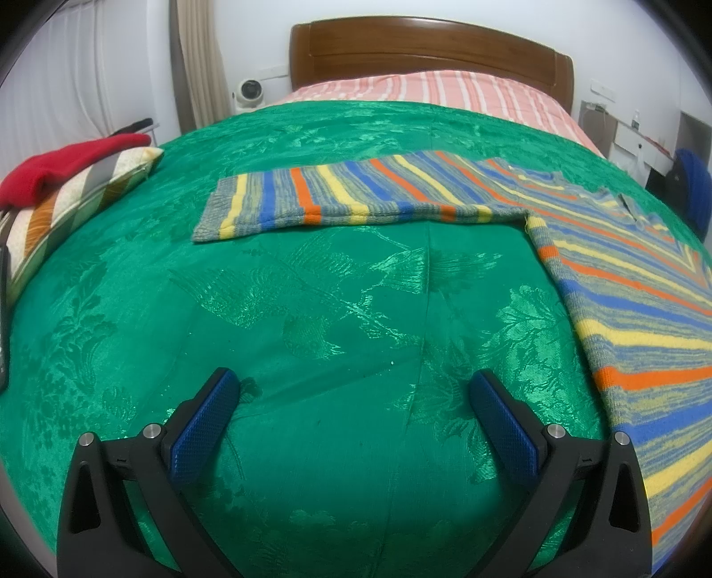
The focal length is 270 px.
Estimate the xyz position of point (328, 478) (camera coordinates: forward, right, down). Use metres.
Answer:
(0.068, -0.007, 0.056)

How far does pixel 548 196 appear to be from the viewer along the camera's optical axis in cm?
21.6

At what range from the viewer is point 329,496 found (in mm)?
64

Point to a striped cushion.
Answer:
(75, 195)

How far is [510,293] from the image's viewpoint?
12.1 cm

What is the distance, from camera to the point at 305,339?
0.343ft

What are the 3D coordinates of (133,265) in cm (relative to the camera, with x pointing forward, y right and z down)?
(14.2, -14.7, -1.8)

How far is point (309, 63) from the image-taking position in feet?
3.990

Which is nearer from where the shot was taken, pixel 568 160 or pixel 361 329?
pixel 361 329

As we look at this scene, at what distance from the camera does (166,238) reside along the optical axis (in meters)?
0.161

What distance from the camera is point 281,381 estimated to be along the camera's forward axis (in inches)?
3.60

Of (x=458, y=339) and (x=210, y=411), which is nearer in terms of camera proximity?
(x=210, y=411)

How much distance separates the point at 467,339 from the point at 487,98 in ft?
4.381

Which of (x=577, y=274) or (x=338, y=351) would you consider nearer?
(x=338, y=351)

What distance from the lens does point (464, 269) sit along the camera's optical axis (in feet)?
0.438

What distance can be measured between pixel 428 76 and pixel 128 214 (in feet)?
4.705

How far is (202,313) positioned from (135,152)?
38.7cm

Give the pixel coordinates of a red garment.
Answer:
(66, 164)

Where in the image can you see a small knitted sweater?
[623,284]

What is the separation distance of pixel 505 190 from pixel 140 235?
1.042ft

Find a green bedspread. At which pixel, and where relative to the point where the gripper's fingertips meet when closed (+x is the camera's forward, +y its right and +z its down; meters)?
(311, 311), offset (-0.016, -0.017, -0.026)

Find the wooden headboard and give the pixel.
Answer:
[426, 48]
